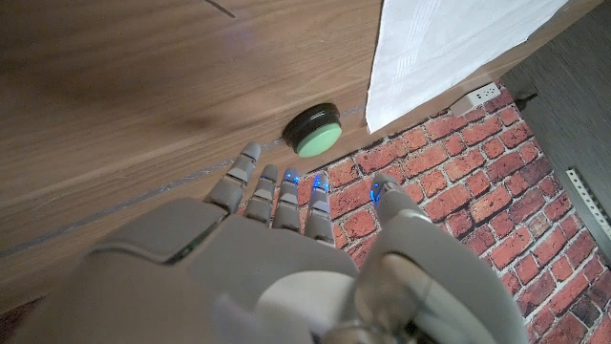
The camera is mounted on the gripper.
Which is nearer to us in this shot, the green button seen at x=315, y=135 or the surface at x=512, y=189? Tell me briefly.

The green button seen at x=315, y=135 is in front.

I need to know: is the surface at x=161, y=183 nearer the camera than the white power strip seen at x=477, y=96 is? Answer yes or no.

Yes

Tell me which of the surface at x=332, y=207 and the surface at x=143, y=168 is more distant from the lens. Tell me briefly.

The surface at x=332, y=207 is the more distant one.

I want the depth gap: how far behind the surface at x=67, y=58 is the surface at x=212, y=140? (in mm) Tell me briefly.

Roughly 123 mm farther from the camera.

